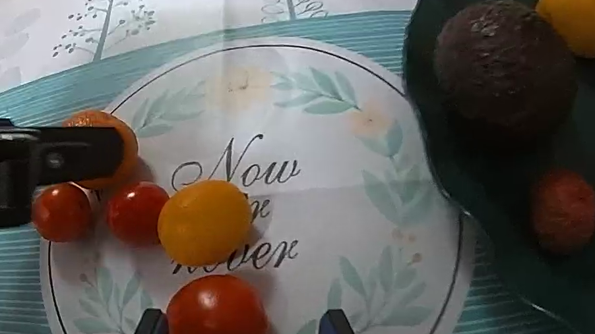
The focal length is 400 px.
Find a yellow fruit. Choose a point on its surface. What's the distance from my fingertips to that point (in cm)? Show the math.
Where the fingertips would meet: at (246, 325), depth ≈ 12.9 cm
Yellow fruit: at (202, 222), depth ≈ 14.4 cm
Ahead = object depth − fingertip depth = 14.4 − 12.9 = 1.5 cm
Right of the fingertips ≈ -1.6 cm
Down from the fingertips ≈ -3.3 cm
Straight-line distance = √(ahead² + right² + down²) = √(1.5² + (-1.6)² + (-3.3)²) = 4.0 cm
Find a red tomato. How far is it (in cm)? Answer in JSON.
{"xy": [217, 318], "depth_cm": 13.1}
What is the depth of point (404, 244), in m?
0.150
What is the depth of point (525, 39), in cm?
10.8
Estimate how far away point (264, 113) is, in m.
0.189
